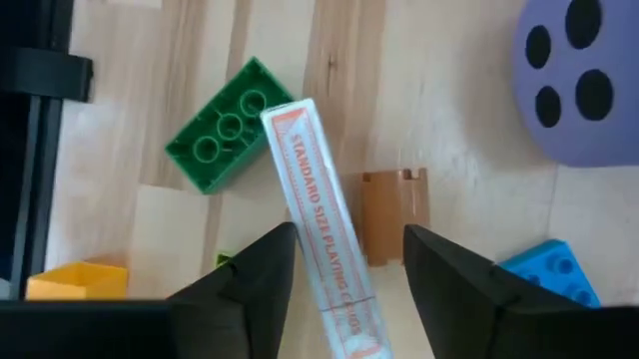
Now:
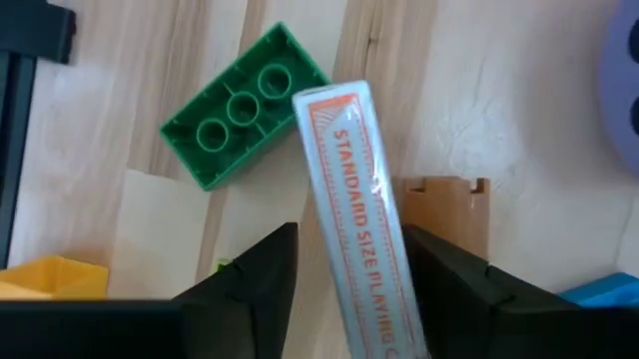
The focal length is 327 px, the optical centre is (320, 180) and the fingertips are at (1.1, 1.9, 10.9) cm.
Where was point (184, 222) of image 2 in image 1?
[188, 224]
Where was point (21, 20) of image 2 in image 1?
[49, 70]
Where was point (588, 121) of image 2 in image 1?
[512, 114]
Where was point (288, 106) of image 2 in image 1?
[259, 121]
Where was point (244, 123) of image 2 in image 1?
[231, 137]
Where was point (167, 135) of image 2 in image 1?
[170, 152]
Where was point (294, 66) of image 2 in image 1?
[267, 90]
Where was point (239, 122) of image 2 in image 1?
[227, 137]
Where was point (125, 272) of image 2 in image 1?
[141, 271]
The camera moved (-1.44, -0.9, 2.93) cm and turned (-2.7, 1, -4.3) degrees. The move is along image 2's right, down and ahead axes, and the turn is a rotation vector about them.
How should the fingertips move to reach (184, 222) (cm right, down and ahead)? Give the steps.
In image 1: (188, 224)
Lens distortion: small
Corrected for the turn = (188, 224) rotated by (2.7, -1, 4.3) degrees = (180, 198)
Parallax in y = 198 − 222 = -24 px
Pixels from centre = 198 − 180 = 18 px
Depth = (focal length × move down − pixels from centre × move ahead) ÷ parallax = (327 × (-0.9) − 18 × 2.93) ÷ (-24) = (-294.3 − 52.74) ÷ (-24) = -347.04 ÷ (-24) = 14.5 cm
Right of the camera = (x − centre x) × depth ÷ focal length = (184 − 320) × 14.5 ÷ 327 = -6.0 cm
Down from the camera = (y − centre y) × depth ÷ focal length = (222 − 180) × 14.5 ÷ 327 = 1.9 cm
Offset = (right, down, depth) − fingertips = (-6.0, 1.9, 14.5) − (1.1, 1.9, 10.9) = (-7.1, 0.0, 3.6) cm
If I closed now, would that point be between the fingertips? no
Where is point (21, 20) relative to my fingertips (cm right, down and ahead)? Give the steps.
In image 1: (49, 70)
Lens distortion: small
Corrected for the turn = (49, 70) rotated by (2.7, -1, 4.3) degrees = (44, 30)
Parallax in x = 44 − 21 = 23 px
Pixels from centre = 44 − 320 = -276 px
Depth = (focal length × move right − pixels from centre × move ahead) ÷ parallax = (327 × (-1.44) − (-276) × 2.93) ÷ 23 = (-470.88 − (-808.68)) ÷ 23 = 337.8 ÷ 23 = 14.7 cm
Right of the camera = (x − centre x) × depth ÷ focal length = (21 − 320) × 14.7 ÷ 327 = -13.4 cm
Down from the camera = (y − centre y) × depth ÷ focal length = (20 − 180) × 14.7 ÷ 327 = -7.2 cm
Offset = (right, down, depth) − fingertips = (-13.4, -7.2, 14.7) − (1.1, 1.9, 10.9) = (-14.5, -9.1, 3.8) cm
If I closed now, would that point be between the fingertips? no
